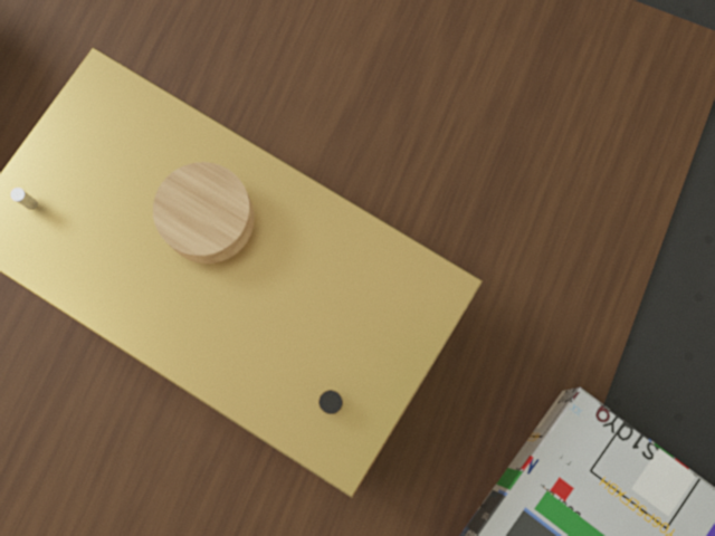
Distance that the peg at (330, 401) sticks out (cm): 0.7
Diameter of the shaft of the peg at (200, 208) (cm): 3.1
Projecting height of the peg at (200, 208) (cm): 1.3
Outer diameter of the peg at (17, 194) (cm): 0.4
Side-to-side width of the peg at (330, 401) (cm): 0.8
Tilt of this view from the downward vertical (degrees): 11
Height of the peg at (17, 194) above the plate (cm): 1.2
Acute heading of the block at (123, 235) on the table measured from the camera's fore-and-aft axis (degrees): 58
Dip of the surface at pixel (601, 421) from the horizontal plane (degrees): 0
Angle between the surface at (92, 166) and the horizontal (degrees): 0
